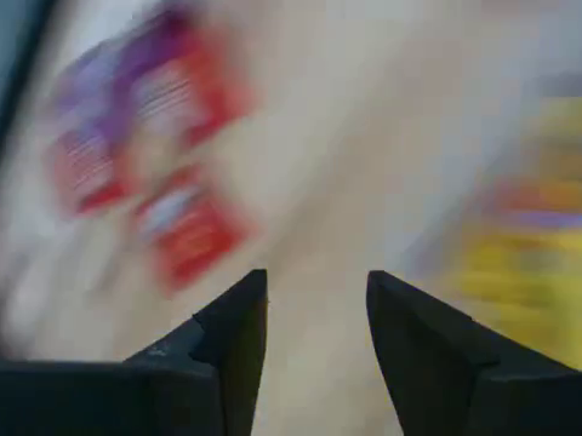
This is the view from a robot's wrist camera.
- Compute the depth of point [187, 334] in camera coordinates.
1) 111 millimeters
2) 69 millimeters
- 2
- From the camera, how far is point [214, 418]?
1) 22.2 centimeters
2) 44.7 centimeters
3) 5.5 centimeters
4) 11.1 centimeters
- 3
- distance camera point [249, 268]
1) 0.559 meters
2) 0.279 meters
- 2
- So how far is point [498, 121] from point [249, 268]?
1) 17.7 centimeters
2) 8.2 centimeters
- 1
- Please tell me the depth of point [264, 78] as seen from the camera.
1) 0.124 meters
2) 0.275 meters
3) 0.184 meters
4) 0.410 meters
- 2
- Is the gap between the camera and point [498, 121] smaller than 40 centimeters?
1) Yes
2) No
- 1
